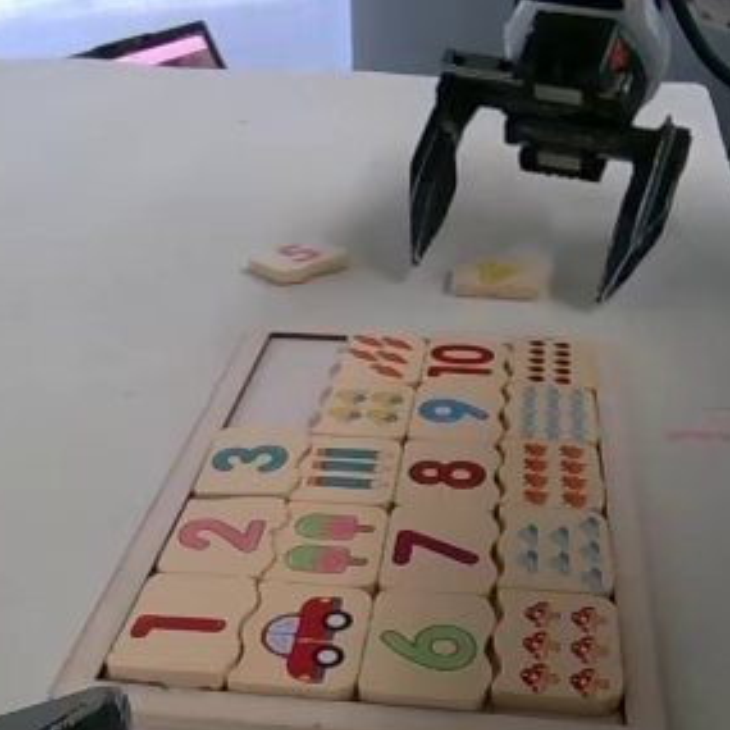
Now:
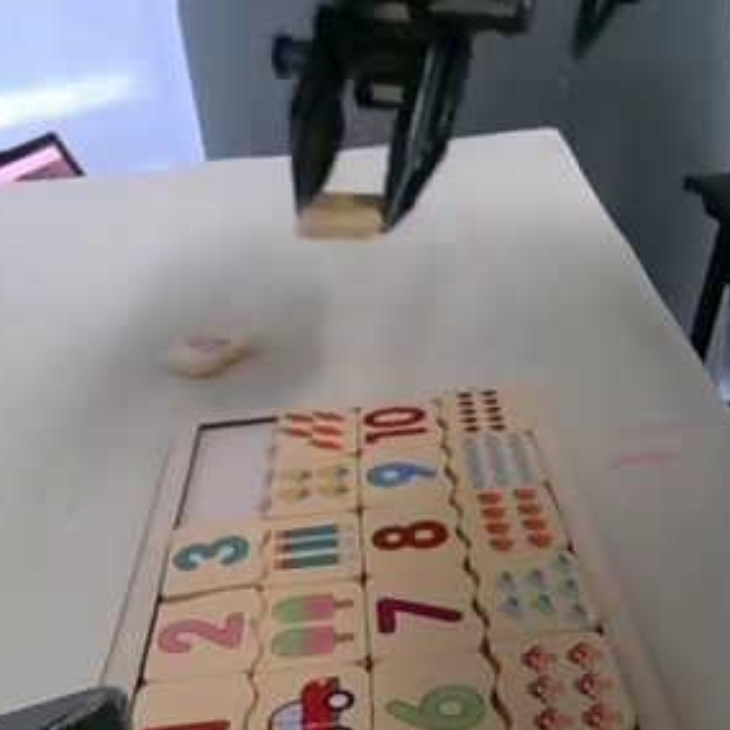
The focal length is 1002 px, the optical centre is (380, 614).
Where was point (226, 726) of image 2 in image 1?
[222, 626]
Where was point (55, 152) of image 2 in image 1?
[200, 41]
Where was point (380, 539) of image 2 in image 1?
[417, 471]
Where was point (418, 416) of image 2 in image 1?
[486, 357]
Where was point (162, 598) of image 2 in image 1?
[193, 494]
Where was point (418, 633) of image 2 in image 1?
[430, 570]
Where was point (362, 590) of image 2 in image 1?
[386, 518]
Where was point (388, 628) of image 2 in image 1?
[401, 560]
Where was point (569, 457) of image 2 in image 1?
[629, 422]
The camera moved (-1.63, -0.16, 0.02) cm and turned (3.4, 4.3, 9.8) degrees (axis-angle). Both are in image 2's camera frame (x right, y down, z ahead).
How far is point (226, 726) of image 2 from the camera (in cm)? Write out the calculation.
In image 1: (222, 626)
Lens distortion: small
With the camera's turn undone = (222, 626) rotated by (-3.4, -4.3, -9.8) degrees = (153, 720)
Shift in x = 153 − 226 = -73 px
Pixels from centre = 153 − 380 = -227 px
Depth = (focal length × move right − pixels from centre × move ahead) / shift = (1002 × (-1.63) − (-227) × 0.02) / (-73) = (-1633.26 − (-4.54)) / (-73) = -1628.72 / (-73) = 22.3 cm
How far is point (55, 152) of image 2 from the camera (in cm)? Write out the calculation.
In image 1: (200, 41)
Lens distortion: too large to triangulate
Depth by eye ≈ 111.3 cm
